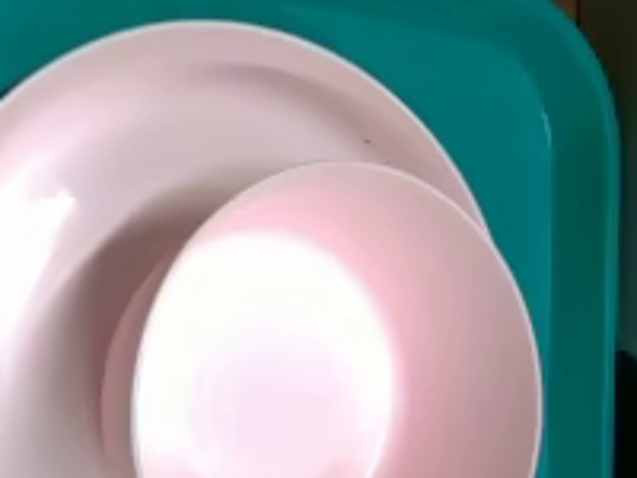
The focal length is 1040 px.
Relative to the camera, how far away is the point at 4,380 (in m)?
0.246

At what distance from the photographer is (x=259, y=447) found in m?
0.284

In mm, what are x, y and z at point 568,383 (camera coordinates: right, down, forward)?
(82, 49, 352)

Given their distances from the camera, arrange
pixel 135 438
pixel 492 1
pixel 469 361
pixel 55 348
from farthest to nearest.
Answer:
pixel 492 1 → pixel 469 361 → pixel 55 348 → pixel 135 438

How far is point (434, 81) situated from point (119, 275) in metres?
0.126

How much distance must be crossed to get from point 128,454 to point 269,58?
112 millimetres

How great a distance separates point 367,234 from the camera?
0.934 ft

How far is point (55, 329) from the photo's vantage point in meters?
0.256

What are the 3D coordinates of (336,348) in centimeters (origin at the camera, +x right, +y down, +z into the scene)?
(0.4, 3.2, 30.0)

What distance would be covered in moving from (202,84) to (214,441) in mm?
95

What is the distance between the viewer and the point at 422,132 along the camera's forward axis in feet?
0.997

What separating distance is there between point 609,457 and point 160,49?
0.649 feet

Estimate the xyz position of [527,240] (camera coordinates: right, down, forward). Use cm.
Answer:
(6.7, 0.2, 35.4)

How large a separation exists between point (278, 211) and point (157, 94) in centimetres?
4.4

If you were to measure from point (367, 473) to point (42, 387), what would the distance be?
10.1cm

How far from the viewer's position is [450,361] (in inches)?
11.64

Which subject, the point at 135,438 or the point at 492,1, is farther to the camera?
the point at 492,1

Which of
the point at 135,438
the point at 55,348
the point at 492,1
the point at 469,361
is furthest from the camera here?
the point at 492,1

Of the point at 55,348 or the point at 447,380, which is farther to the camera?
the point at 447,380

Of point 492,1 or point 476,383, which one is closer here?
point 476,383

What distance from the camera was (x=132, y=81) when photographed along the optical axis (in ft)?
0.869

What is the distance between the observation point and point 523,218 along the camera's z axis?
0.354 meters

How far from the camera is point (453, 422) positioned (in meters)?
0.295
